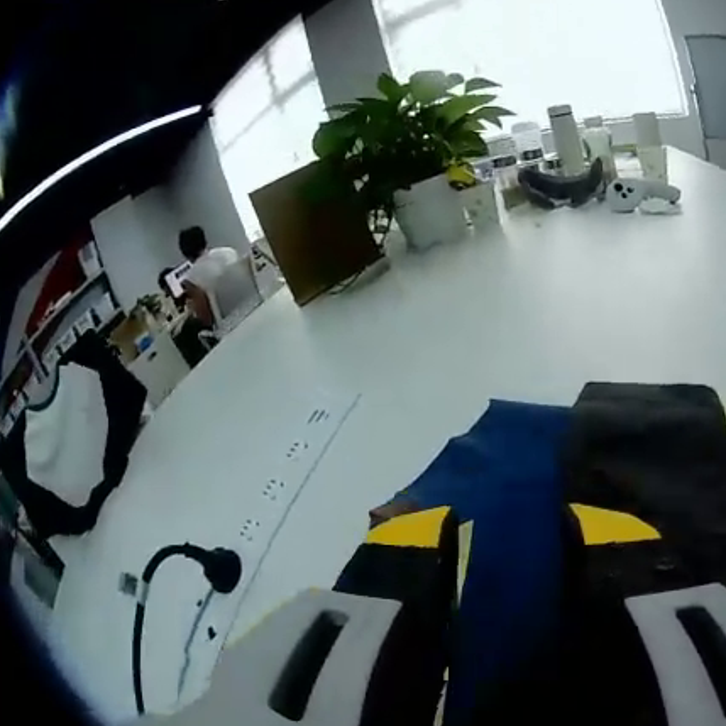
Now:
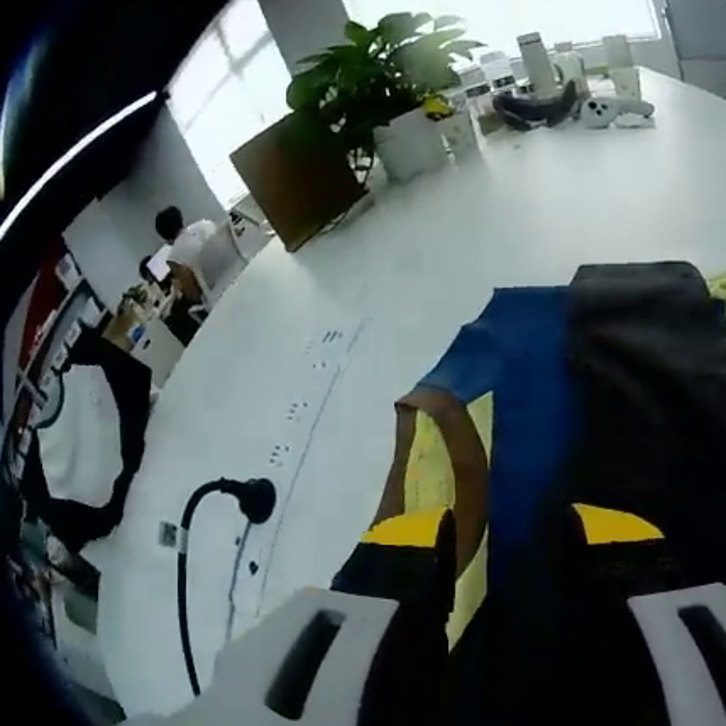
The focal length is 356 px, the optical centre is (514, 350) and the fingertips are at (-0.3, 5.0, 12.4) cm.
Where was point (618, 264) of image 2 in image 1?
[630, 384]
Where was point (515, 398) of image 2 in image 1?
[497, 530]
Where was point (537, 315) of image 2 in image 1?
[533, 436]
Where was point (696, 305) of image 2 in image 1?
[712, 440]
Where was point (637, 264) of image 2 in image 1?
[650, 386]
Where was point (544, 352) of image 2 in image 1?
[535, 483]
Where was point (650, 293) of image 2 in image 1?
[662, 422]
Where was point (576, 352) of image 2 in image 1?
[573, 483]
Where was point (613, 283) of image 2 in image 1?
[622, 407]
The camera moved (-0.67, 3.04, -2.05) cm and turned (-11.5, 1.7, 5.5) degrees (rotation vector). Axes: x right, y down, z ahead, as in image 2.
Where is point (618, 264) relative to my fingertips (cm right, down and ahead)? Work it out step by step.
In image 1: (630, 384)
Lens distortion: too large to triangulate
Depth by eye: about 23.7 cm
Right of the camera: about 7.3 cm
Down from the camera: about -6.0 cm
Offset = (right, down, depth) - fingertips = (7.3, -6.0, 23.7) - (-0.3, 5.0, 12.4) = (7.6, -11.0, 11.3) cm
Between the fingers? no
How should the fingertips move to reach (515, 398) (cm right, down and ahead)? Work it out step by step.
In image 1: (497, 530)
Lens distortion: too large to triangulate
Depth by eye: about 19.1 cm
Right of the camera = (x - centre x) * depth / focal length = (515 - 514) * 19.1 / 356 = 0.1 cm
Down from the camera = (y - centre y) * depth / focal length = (398 - 350) * 19.1 / 356 = 2.6 cm
Offset = (right, down, depth) - fingertips = (0.1, 2.6, 19.1) - (-0.3, 5.0, 12.4) = (0.4, -2.4, 6.7) cm
Between the fingers? no
